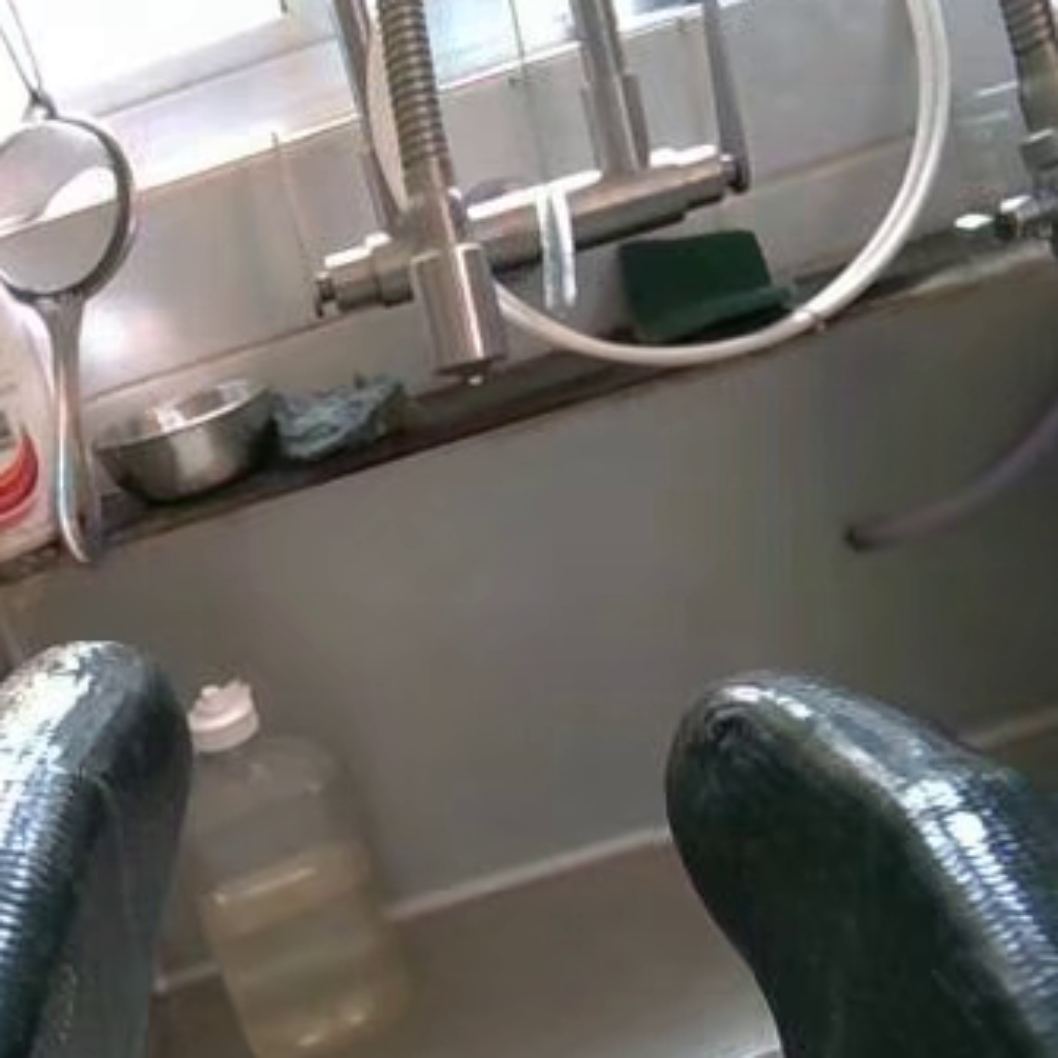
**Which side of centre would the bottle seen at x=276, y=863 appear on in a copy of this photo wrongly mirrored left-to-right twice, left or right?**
Left

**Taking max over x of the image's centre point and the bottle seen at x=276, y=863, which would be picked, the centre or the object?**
The centre

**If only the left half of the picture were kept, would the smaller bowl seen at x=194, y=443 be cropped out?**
No

